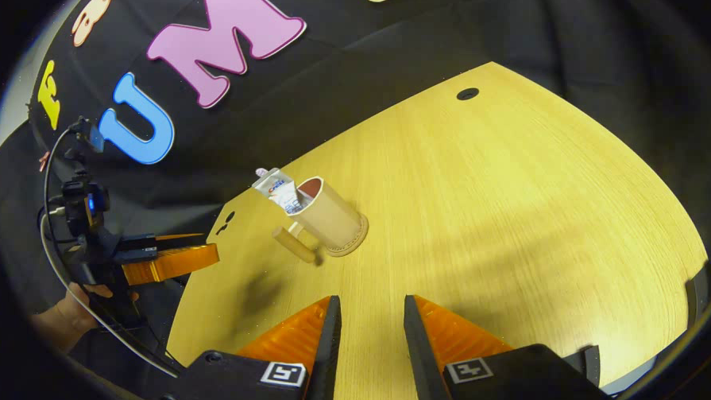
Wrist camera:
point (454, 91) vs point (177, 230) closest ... Point (454, 91)
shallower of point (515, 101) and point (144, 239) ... Point (144, 239)
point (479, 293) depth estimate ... 22cm
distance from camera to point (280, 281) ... 43cm
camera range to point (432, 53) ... 52cm
